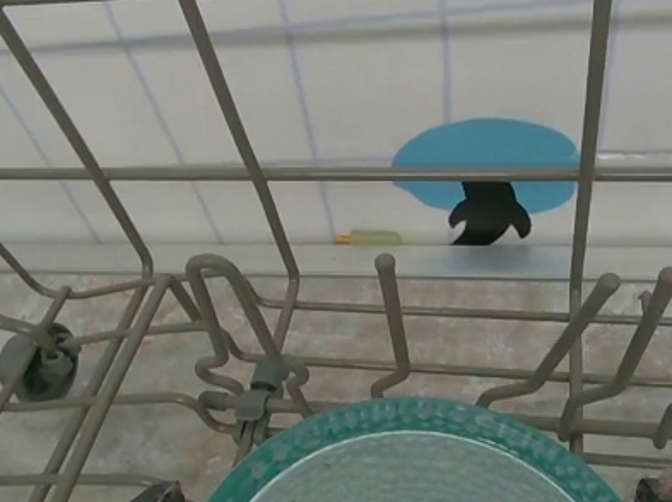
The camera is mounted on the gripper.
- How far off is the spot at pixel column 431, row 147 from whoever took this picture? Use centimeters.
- about 31 cm
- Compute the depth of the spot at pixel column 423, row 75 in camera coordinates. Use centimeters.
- about 29 cm
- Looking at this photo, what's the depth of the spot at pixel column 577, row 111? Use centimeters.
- about 28 cm
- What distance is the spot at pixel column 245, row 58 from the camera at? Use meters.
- about 0.30 m
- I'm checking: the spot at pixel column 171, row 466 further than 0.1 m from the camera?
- yep
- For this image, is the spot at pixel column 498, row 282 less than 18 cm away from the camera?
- nope
